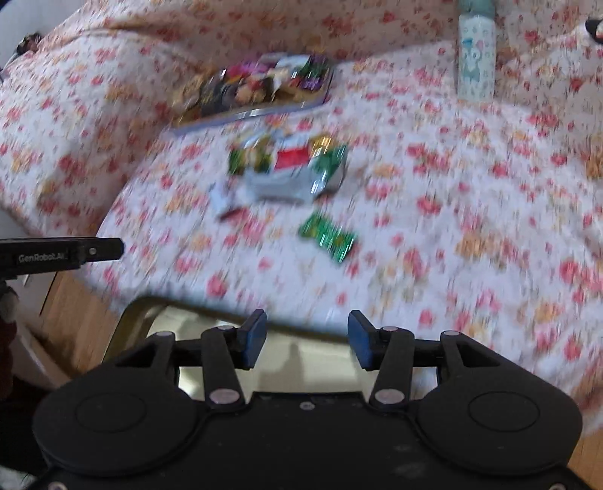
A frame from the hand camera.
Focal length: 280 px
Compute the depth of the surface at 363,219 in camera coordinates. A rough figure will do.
28 centimetres.
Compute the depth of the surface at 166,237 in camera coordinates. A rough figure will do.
33 centimetres.
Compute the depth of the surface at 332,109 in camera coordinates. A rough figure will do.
39 centimetres.
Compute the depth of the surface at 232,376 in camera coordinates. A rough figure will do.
6 centimetres.
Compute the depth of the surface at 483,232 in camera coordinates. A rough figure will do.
24 centimetres.
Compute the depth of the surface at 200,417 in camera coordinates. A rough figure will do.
5 centimetres.
